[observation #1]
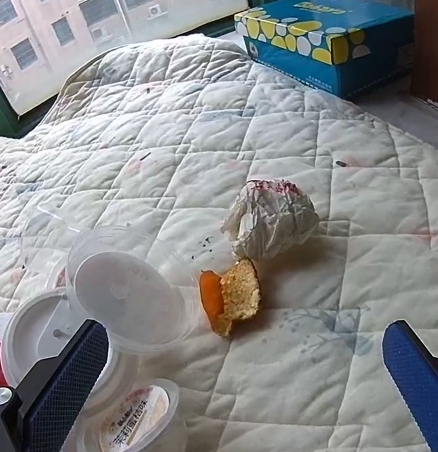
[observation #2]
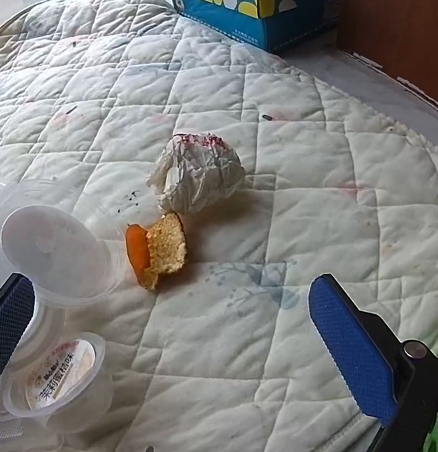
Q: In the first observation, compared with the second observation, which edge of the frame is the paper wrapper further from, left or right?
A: left
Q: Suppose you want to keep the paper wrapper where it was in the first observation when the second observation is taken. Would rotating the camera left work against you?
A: no
